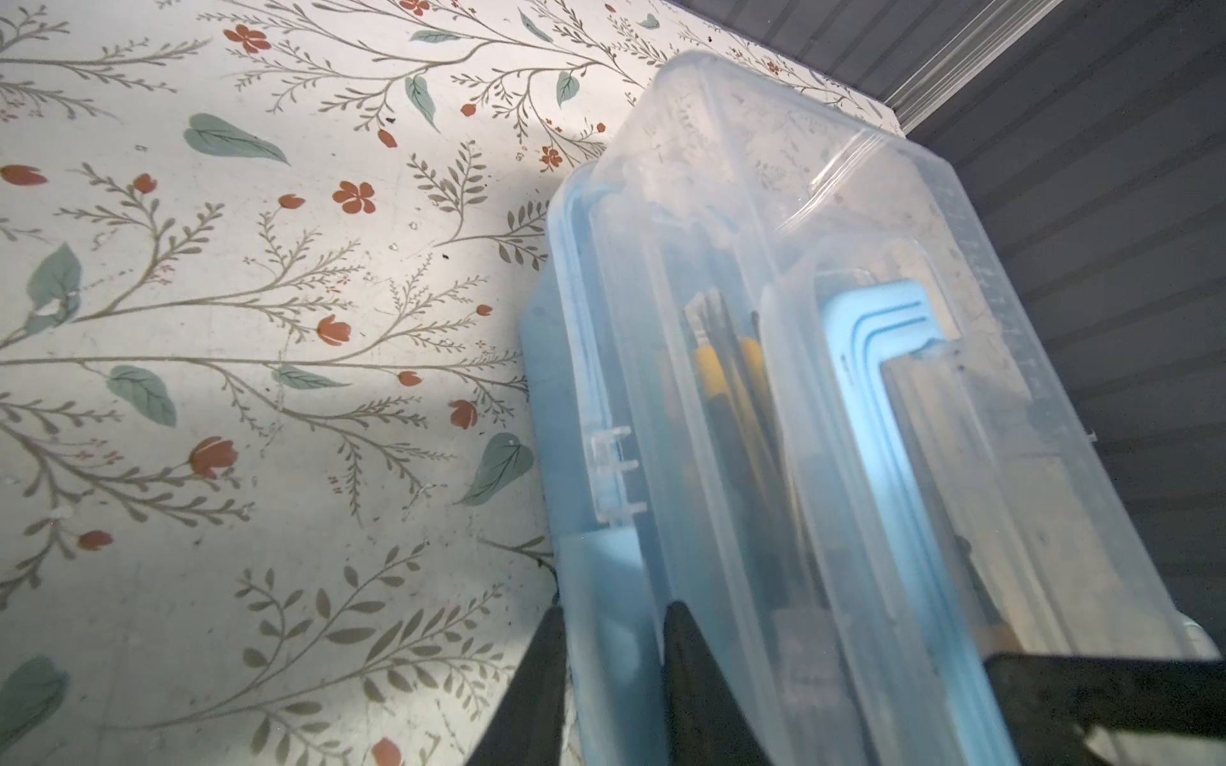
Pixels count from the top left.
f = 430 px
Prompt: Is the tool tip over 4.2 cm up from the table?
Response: yes

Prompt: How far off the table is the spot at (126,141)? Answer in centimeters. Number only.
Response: 0.0

